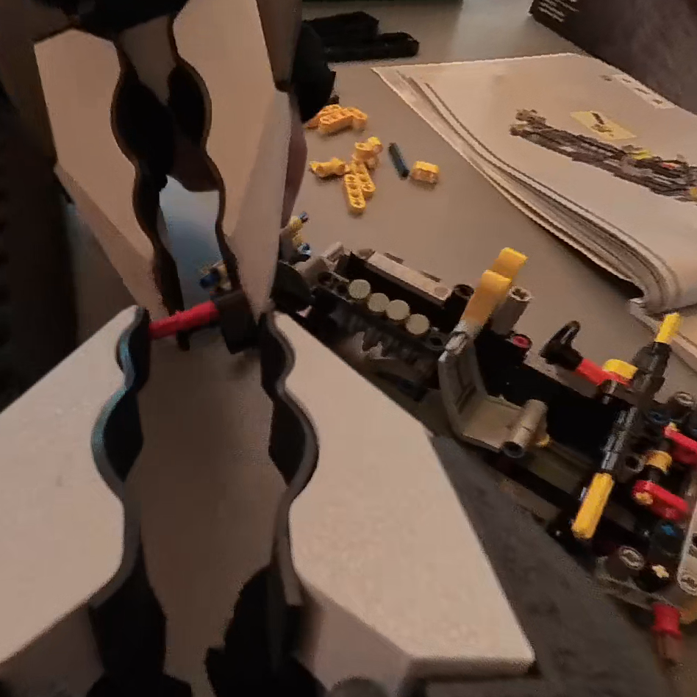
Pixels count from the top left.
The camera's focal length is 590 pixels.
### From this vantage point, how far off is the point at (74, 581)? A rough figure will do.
The point at (74, 581) sits about 0.06 m away.

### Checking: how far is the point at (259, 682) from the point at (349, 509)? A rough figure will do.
That's roughly 0.11 m.

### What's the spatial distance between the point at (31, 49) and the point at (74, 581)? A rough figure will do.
Roughly 0.17 m.

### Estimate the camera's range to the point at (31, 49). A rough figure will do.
0.17 m or so.

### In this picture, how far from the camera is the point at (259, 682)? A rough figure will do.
I'd say 0.16 m.

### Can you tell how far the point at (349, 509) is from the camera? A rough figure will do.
About 0.08 m.

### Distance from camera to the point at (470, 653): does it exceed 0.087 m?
No.

